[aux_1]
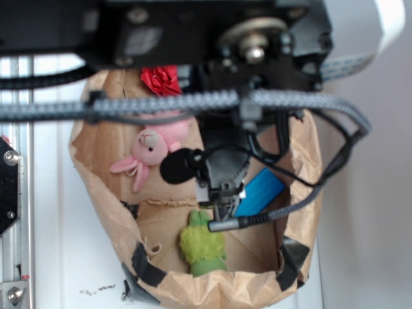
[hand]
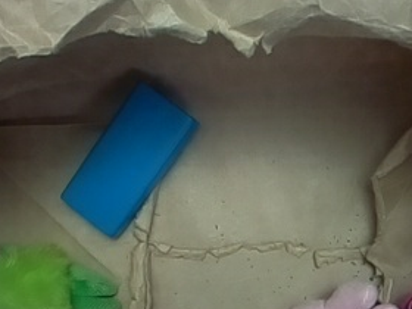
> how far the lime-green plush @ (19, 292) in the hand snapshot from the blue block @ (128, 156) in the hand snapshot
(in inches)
It's about 2.7 inches.
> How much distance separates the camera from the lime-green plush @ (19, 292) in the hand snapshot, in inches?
It's about 7.1 inches away.
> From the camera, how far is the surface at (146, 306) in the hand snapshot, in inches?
About 8.0 inches.
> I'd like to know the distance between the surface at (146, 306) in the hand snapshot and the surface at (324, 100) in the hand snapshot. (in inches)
That's roughly 4.8 inches.
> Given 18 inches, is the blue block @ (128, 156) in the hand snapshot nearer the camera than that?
yes
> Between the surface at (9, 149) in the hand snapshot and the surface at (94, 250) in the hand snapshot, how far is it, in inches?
Approximately 2.5 inches.
